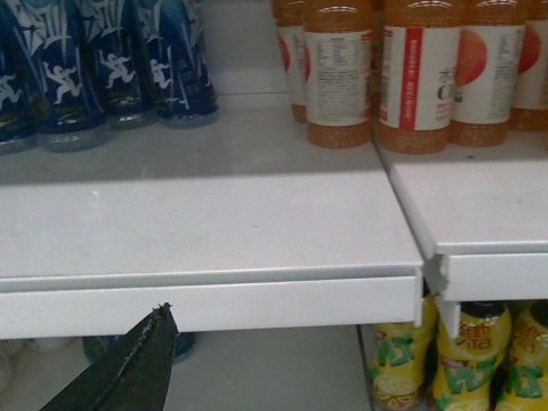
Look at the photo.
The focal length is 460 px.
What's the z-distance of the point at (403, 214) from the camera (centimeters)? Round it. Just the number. 32
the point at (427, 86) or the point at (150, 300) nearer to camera point at (150, 300)
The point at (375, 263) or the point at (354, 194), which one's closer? point at (375, 263)
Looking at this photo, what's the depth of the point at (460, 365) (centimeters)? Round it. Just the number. 42
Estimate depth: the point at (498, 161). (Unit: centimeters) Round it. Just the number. 37
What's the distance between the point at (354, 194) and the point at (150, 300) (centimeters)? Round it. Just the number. 17
